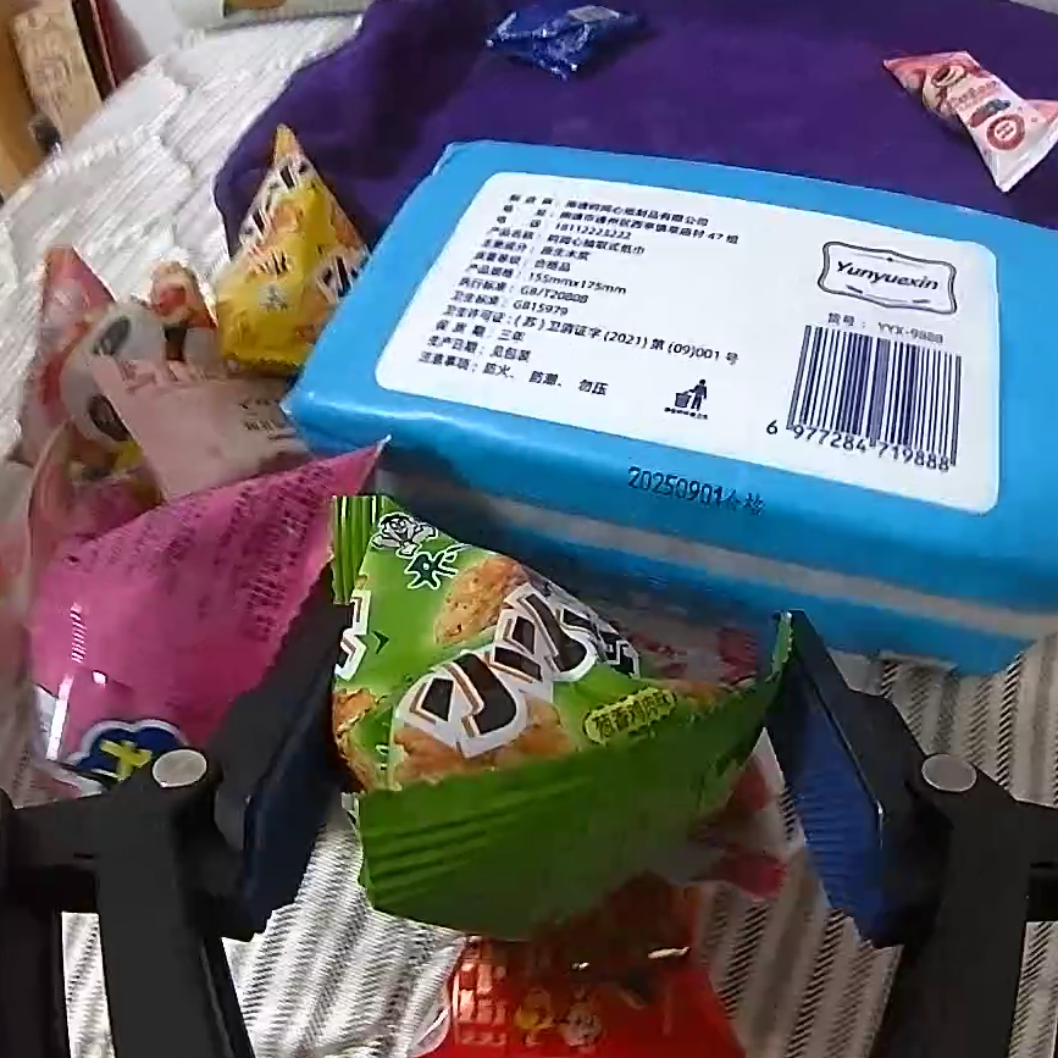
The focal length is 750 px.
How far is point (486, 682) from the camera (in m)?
0.088
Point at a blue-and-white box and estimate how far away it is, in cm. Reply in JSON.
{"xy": [696, 389], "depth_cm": 12.6}
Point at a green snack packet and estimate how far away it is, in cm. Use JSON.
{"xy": [547, 715], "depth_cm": 8.7}
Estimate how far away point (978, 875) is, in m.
0.056
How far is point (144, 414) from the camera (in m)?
0.162
